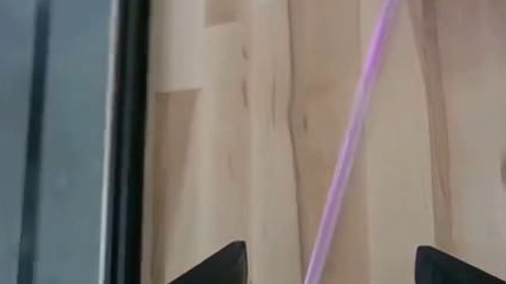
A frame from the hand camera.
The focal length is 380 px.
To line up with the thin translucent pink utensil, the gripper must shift right.
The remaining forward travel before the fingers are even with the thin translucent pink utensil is 16.9 centimeters.
